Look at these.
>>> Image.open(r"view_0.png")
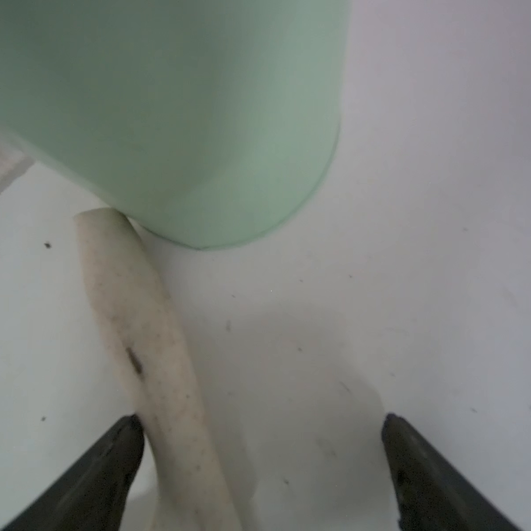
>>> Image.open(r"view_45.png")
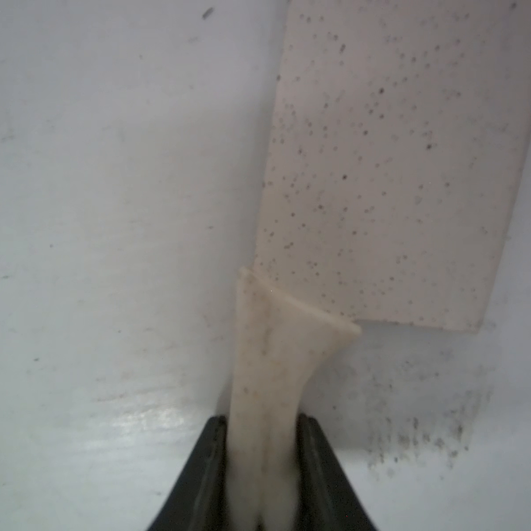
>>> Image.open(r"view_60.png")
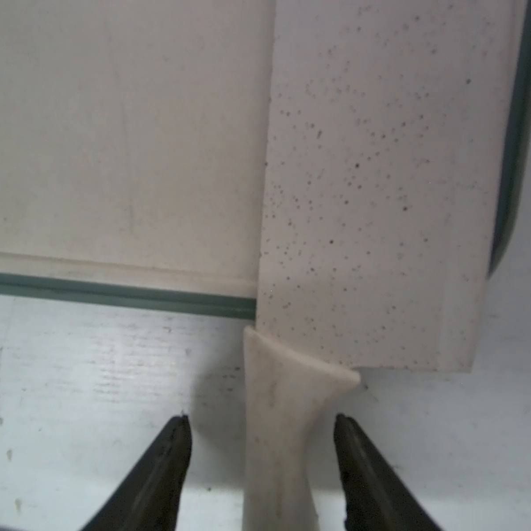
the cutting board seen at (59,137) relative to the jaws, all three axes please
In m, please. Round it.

0.06 to the left, 0.08 up, 0.03 forward

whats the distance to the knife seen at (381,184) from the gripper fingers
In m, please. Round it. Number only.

0.08

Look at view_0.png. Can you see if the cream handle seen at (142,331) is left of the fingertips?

yes

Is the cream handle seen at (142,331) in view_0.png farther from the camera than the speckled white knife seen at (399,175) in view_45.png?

yes

